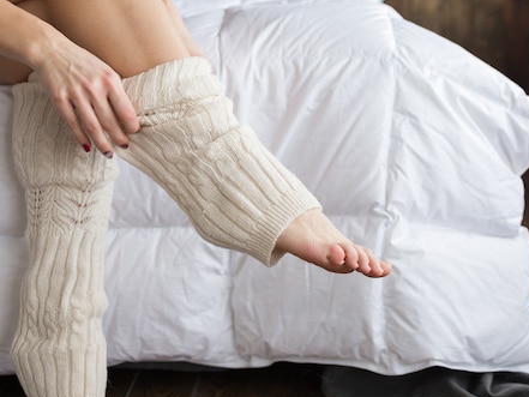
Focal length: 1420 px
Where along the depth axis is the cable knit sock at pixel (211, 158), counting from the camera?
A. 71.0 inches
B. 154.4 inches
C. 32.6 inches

A

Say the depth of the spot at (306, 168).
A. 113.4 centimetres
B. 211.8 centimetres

B

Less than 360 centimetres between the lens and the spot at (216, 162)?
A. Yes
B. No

A

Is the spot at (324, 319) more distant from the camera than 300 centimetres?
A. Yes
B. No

B

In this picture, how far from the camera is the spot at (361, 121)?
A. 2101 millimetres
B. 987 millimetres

A

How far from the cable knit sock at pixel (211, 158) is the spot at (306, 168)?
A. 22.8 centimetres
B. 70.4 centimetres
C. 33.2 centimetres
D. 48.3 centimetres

C

